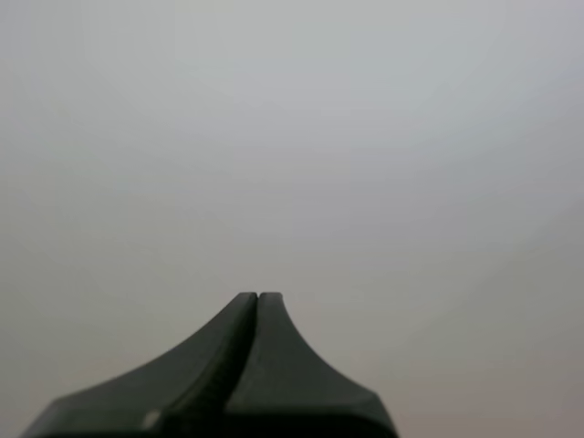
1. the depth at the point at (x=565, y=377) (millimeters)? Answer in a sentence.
I'd estimate 453 millimetres.
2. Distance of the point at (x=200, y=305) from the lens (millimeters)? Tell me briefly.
Looks like 448 millimetres.
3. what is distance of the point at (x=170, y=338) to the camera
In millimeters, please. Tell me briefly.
About 450 millimetres.
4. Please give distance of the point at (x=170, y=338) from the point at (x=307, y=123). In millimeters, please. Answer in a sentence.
It comes to 323 millimetres.
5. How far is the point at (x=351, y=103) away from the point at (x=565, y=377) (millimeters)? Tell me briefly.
roughly 445 millimetres
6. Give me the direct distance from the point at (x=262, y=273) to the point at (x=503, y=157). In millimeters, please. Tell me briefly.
Around 336 millimetres, point to point.
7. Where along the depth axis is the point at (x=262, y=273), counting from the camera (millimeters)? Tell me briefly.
Approximately 447 millimetres.
